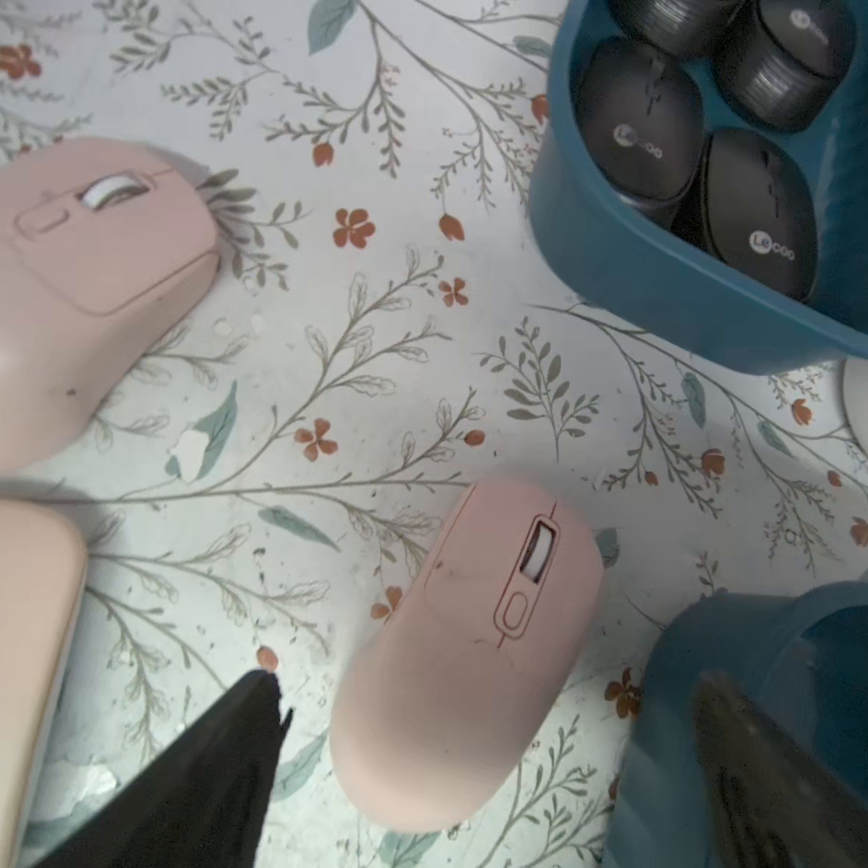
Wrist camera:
(1) Getting the pink mouse at pixel (452, 685) to the black mouse at pixel (746, 215) means moving it which way on screen, right or left?
Solution: right
(2) To put the black mouse at pixel (746, 215) at the pink mouse at pixel (452, 685), which way in the frame must it move? Answer with up or down.
Solution: down
(3) With the camera as the reference point, is the pink mouse at pixel (452, 685) closer or farther than the black mouse at pixel (746, 215)?
Solution: closer
